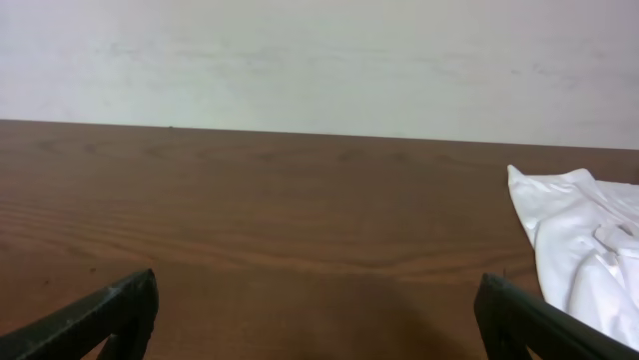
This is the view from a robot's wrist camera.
1. Roughly how far is the point at (212, 176) from the pale wall at pixel (319, 60) in the actual scene?
255 mm
2. Check which of the point at (588, 316) and the pale wall at pixel (319, 60) is farther from the camera.
the pale wall at pixel (319, 60)
3. Tell me the distance from the camera to the point at (319, 201).
426 mm
4. checking depth order, the point at (212, 176) or the point at (490, 108) nearer the camera?
the point at (212, 176)
